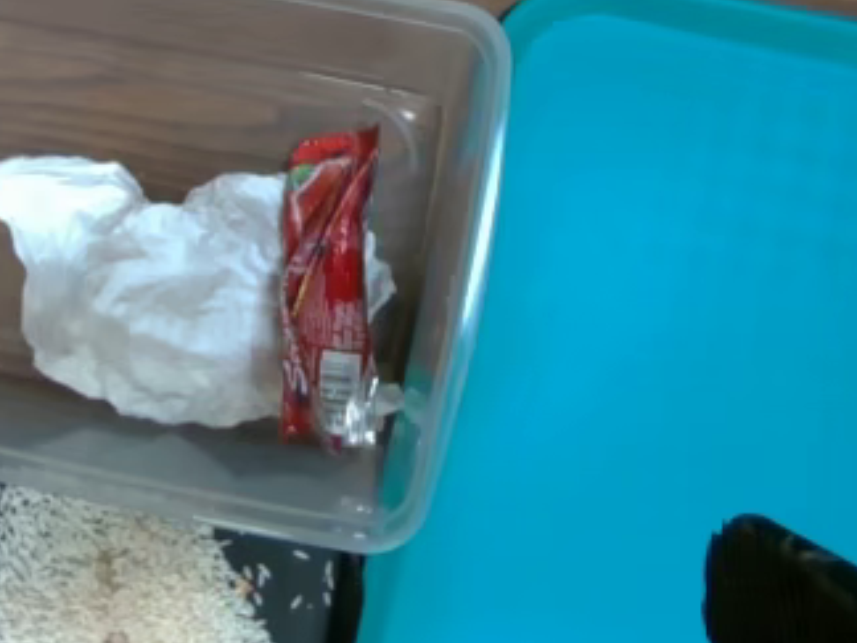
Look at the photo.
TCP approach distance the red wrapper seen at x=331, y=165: 268 mm.
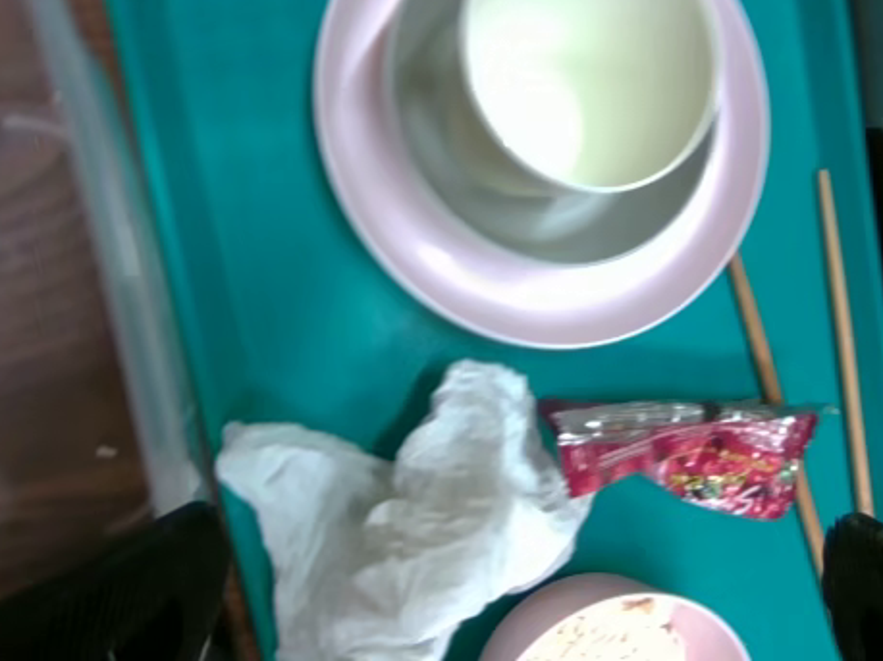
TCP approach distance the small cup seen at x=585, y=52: 114 mm.
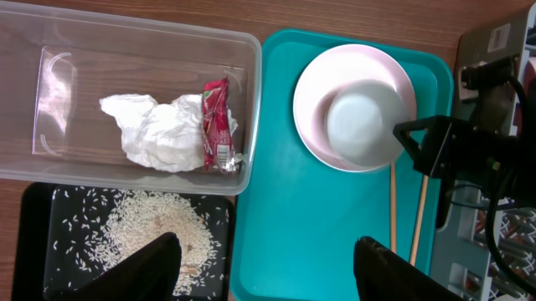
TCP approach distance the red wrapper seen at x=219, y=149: 255 mm.
